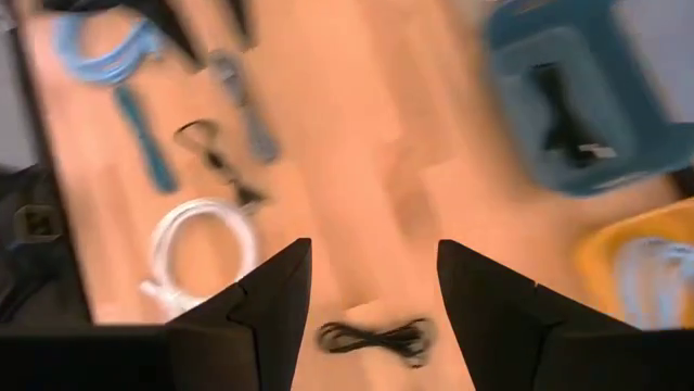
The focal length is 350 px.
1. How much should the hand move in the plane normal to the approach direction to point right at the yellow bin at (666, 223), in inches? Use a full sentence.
The alignment correction needed for the yellow bin at (666, 223) in gripper coordinates is 12.7 inches to the right and 4.0 inches down.
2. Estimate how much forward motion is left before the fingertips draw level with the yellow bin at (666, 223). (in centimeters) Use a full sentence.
The forward offset of the yellow bin at (666, 223) from the gripper's fingertips along the approach axis is 23.4 centimeters.
